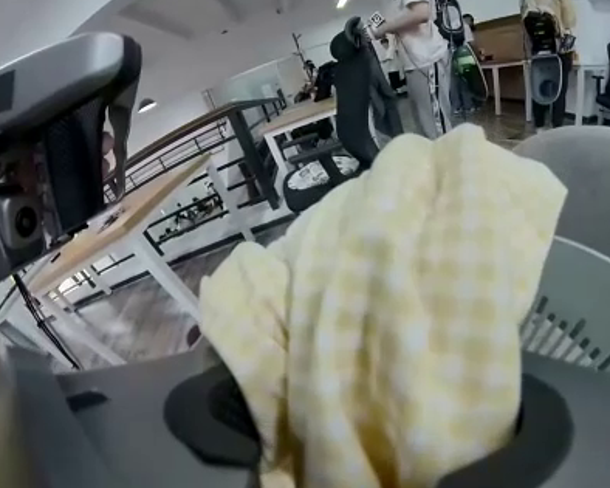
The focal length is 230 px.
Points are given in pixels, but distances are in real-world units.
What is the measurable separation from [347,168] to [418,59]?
82.3cm

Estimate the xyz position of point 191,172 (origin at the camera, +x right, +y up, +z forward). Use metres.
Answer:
(-0.621, 0.366, 1.216)

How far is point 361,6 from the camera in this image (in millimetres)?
3847

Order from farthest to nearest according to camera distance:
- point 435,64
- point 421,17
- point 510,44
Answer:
point 510,44, point 435,64, point 421,17

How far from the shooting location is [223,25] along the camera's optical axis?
4.567 meters

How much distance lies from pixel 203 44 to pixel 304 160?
686.6 centimetres

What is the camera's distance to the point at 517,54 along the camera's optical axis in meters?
1.622

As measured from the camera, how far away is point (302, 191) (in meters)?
1.126

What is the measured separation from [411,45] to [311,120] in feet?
2.601

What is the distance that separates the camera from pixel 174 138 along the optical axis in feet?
4.940

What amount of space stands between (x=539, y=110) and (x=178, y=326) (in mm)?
3578

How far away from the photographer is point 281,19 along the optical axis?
456.8cm

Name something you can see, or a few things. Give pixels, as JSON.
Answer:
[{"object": "cloth", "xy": [394, 293]}]

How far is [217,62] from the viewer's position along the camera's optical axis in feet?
17.491

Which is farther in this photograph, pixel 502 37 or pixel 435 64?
pixel 502 37

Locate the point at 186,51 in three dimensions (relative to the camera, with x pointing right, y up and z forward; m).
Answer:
(-3.450, 4.884, 4.986)

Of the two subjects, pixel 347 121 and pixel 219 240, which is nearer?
pixel 347 121

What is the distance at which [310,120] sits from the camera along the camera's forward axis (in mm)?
1456
